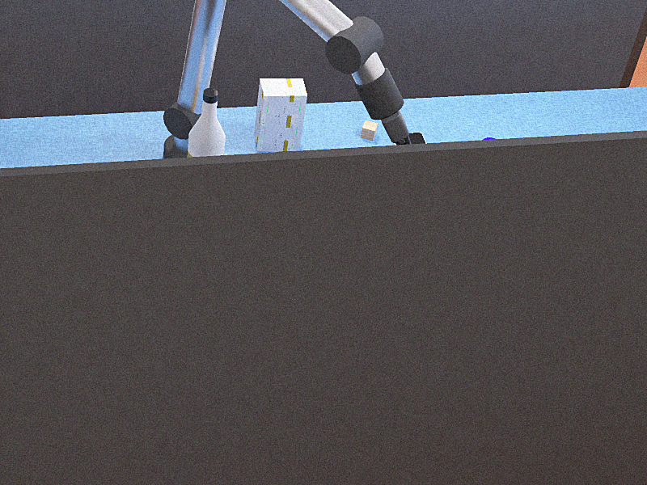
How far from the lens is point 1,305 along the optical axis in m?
2.33

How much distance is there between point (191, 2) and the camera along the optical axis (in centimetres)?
324.0

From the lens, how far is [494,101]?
3319mm

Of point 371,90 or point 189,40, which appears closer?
point 371,90

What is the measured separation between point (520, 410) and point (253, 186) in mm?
966

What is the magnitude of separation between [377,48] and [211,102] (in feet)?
1.24

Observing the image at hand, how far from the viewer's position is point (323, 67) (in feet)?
11.40

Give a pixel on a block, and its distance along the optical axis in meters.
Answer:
(369, 130), 3.131 meters

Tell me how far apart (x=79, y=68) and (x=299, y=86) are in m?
0.63

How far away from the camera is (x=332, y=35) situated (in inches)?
99.77

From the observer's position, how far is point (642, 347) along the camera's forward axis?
2.87 m

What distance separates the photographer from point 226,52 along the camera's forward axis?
3.37m

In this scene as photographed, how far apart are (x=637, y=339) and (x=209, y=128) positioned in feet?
3.29

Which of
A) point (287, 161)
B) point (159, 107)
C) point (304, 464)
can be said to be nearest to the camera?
point (287, 161)

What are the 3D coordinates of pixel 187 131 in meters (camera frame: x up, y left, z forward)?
(0.241, 0.295, 2.911)

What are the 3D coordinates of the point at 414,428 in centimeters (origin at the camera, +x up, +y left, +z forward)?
(-39.7, -19.5, 288.0)

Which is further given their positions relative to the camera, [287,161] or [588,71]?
[588,71]

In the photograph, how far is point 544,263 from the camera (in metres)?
2.59
